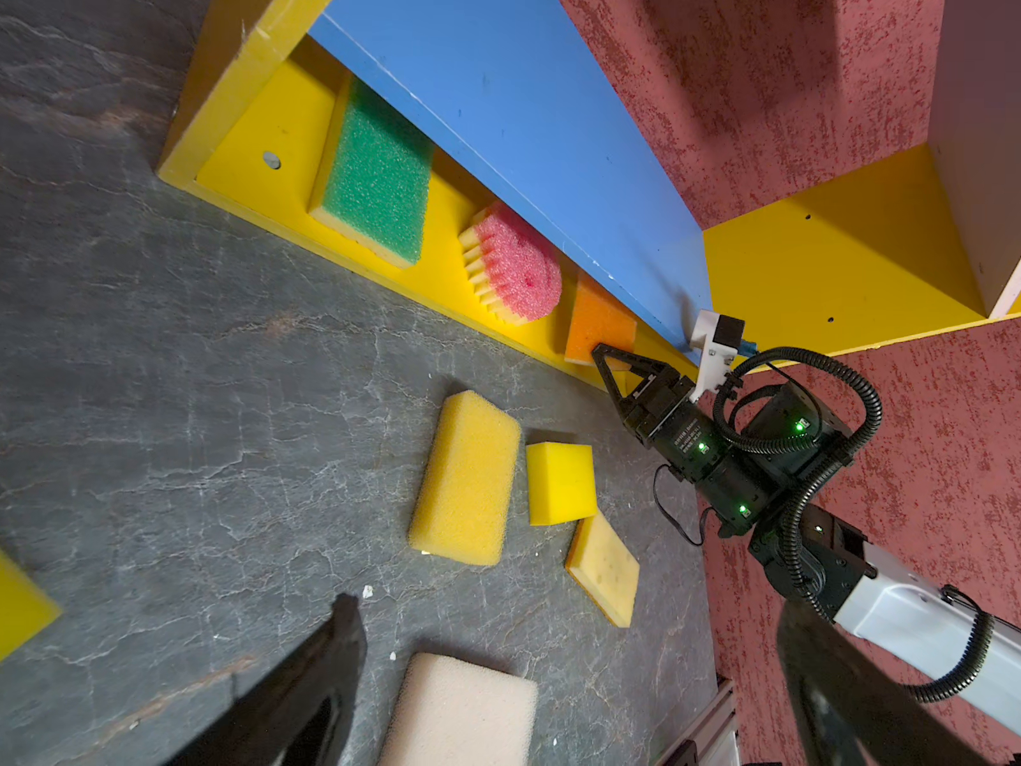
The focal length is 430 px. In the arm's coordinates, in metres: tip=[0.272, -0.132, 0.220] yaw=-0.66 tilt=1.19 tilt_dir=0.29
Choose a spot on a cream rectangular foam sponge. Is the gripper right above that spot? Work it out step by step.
Cream rectangular foam sponge: at (463, 711)
Spot straight below the gripper: (196, 602)
Error right in the picture ~ 0.152 m
Error up in the picture ~ -0.067 m
Picture right, in the arm's axes = (cos(yaw), sin(yaw)) = (cos(-0.66), sin(-0.66)) = (0.790, -0.613)
Picture up, in the arm's axes = (-sin(yaw), cos(yaw)) = (0.613, 0.790)
Move = error right * picture right + error up * picture up = 0.152 * (0.790, -0.613) + (-0.067) * (0.613, 0.790) = (0.079, -0.146) m
Target = tip + move = (0.272, -0.132) + (0.079, -0.146) = (0.351, -0.278) m
Distance to move = sqrt(0.079**2 + (-0.146)**2) = 0.166 m
Lined up (within 0.02 m)? 0.166 >= 0.02, so no
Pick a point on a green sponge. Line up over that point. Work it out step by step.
Green sponge: at (369, 189)
Spot straight below the gripper: (196, 602)
Error right in the picture ~ 0.022 m
Error up in the picture ~ 0.235 m
Picture right, in the arm's axes = (cos(yaw), sin(yaw)) = (cos(-0.66), sin(-0.66)) = (0.790, -0.613)
Picture up, in the arm's axes = (-sin(yaw), cos(yaw)) = (0.613, 0.790)
Move = error right * picture right + error up * picture up = 0.022 * (0.790, -0.613) + 0.235 * (0.613, 0.790) = (0.161, 0.172) m
Target = tip + move = (0.272, -0.132) + (0.161, 0.172) = (0.433, 0.040) m
Distance to move = sqrt(0.161**2 + 0.172**2) = 0.236 m
Lined up before the move (within 0.02 m)? 0.236 >= 0.02, so no
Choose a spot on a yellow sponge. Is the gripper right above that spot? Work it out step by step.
Yellow sponge: at (468, 482)
Spot straight below the gripper: (196, 602)
Error right in the picture ~ 0.137 m
Error up in the picture ~ 0.068 m
Picture right, in the arm's axes = (cos(yaw), sin(yaw)) = (cos(-0.66), sin(-0.66)) = (0.790, -0.613)
Picture up, in the arm's axes = (-sin(yaw), cos(yaw)) = (0.613, 0.790)
Move = error right * picture right + error up * picture up = 0.137 * (0.790, -0.613) + 0.068 * (0.613, 0.790) = (0.150, -0.030) m
Target = tip + move = (0.272, -0.132) + (0.150, -0.030) = (0.422, -0.162) m
Distance to move = sqrt(0.150**2 + (-0.030)**2) = 0.153 m
Lined up (within 0.02 m)? 0.153 >= 0.02, so no
